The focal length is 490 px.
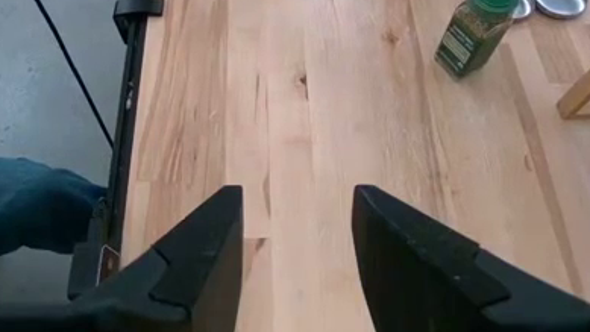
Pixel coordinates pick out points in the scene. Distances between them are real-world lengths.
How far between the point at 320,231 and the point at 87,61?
1.166 metres

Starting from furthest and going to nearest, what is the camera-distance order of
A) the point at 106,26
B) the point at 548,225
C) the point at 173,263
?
1. the point at 106,26
2. the point at 548,225
3. the point at 173,263

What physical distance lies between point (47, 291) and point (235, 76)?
84.3 cm

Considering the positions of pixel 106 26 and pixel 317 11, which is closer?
pixel 317 11

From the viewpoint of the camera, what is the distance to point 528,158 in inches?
20.24

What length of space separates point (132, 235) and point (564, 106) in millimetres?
453

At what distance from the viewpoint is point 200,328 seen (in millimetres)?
63

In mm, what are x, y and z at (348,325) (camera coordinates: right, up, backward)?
(44, -135, -439)

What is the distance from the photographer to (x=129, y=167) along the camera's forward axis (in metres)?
0.489

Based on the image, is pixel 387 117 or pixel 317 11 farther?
pixel 317 11

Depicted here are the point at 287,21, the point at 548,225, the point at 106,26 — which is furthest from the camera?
the point at 106,26

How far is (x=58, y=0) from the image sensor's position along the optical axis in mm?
1471

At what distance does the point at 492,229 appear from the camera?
1.581ft

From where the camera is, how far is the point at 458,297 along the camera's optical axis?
6.8 cm

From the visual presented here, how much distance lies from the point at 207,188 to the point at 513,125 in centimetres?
32.2

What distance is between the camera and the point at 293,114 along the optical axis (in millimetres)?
522

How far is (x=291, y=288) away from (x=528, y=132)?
0.292 meters

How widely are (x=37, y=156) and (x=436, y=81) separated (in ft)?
3.630

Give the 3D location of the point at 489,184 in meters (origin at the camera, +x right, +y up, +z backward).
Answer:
(0.187, -0.017, -0.501)

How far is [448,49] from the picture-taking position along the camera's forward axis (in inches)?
20.97

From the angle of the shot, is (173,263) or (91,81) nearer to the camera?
(173,263)

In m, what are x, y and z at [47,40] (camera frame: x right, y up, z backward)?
(-0.753, 0.382, -1.421)

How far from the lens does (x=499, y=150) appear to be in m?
0.517
